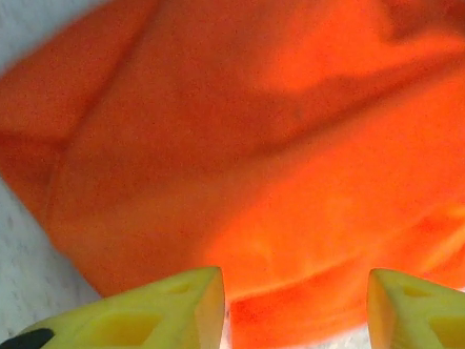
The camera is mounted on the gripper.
(1) What's the forward offset of the orange fabric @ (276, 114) from the fingertips along the tool axis?
Solution: 116 mm along the approach axis.
(2) Determine the left-right offset of the orange fabric from the fingertips.
Solution: Should be 10 mm to the left.
